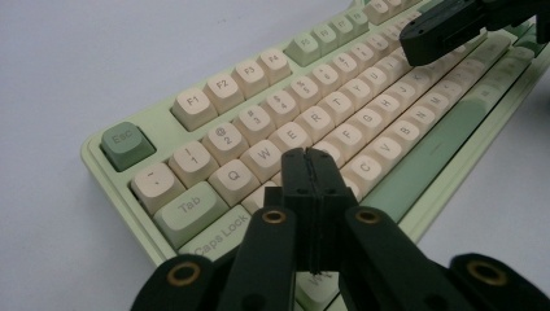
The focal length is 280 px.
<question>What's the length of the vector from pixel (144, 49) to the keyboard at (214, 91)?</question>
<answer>About 4.7 in apart.</answer>
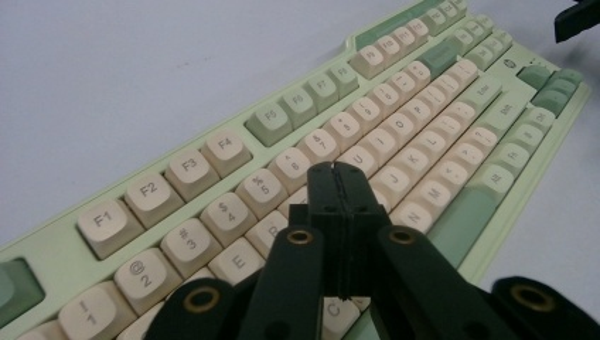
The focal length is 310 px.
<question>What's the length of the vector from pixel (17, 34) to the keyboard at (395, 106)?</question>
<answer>About 11.0 in apart.</answer>
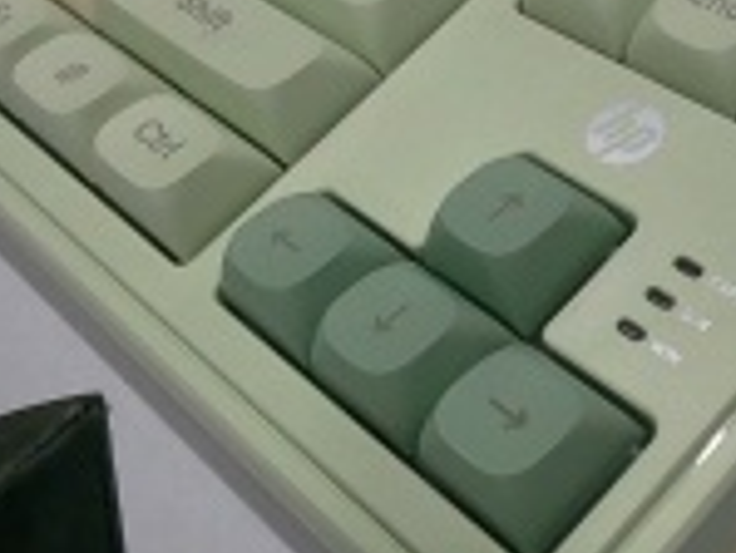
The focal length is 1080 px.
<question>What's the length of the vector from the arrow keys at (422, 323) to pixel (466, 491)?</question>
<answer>About 0.8 in apart.</answer>
